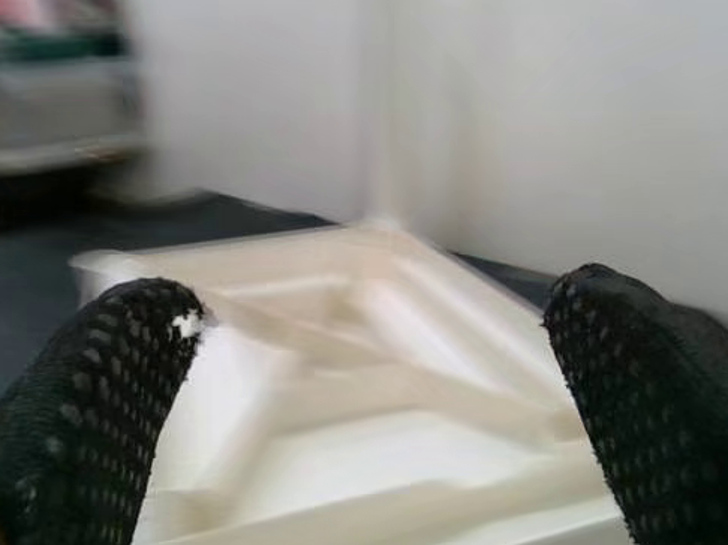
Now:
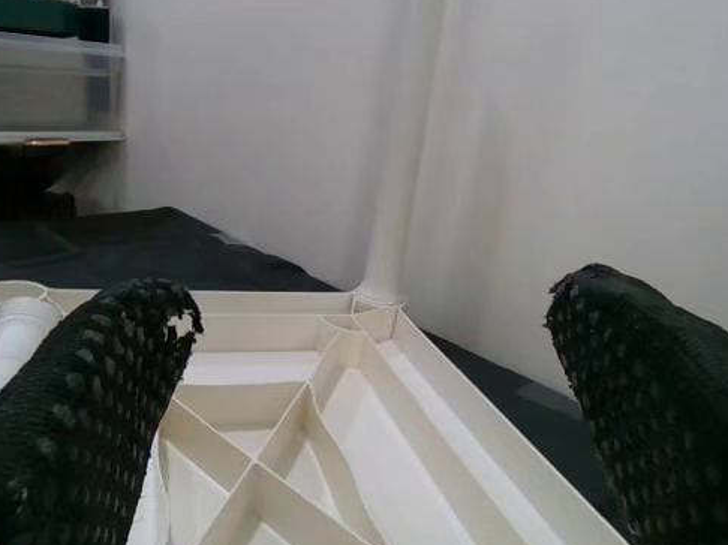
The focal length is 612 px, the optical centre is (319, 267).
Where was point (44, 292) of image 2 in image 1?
[124, 255]
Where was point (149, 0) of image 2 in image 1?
[155, 14]
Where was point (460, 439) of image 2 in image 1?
[455, 305]
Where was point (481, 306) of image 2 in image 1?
[468, 217]
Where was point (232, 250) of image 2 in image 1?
[259, 211]
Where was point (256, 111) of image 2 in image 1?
[262, 92]
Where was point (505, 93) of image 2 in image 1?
[460, 41]
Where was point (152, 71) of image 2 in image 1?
[166, 74]
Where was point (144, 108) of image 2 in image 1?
[165, 107]
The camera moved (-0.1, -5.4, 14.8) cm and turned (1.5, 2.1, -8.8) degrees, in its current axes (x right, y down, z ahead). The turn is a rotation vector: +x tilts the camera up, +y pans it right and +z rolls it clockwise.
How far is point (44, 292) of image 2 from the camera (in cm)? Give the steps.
In image 1: (124, 255)
Lens distortion: small
Without the rotation = (124, 255) rotated by (-1.5, -2.1, 8.8) degrees = (102, 239)
Shift in x = 102 − 44 = 58 px
Pixels from centre = 102 − 319 = -217 px
Depth = (focal length × move right − pixels from centre × move ahead) ÷ shift = (612 × (-0.1) − (-217) × 14.8) ÷ 58 = (-61.2 − (-3211.6)) ÷ 58 = 3150.4 ÷ 58 = 54.3 cm
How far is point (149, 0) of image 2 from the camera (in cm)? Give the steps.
In image 1: (155, 14)
Lens distortion: small
Without the rotation = (155, 14) rotated by (-1.5, -2.1, 8.8) degrees = (172, 7)
Shift in x = 172 − 149 = 23 px
Pixels from centre = 172 − 319 = -147 px
Depth = (focal length × move right − pixels from centre × move ahead) ÷ shift = (612 × (-0.1) − (-147) × 14.8) ÷ 23 = (-61.2 − (-2175.6)) ÷ 23 = 2114.4 ÷ 23 = 91.9 cm
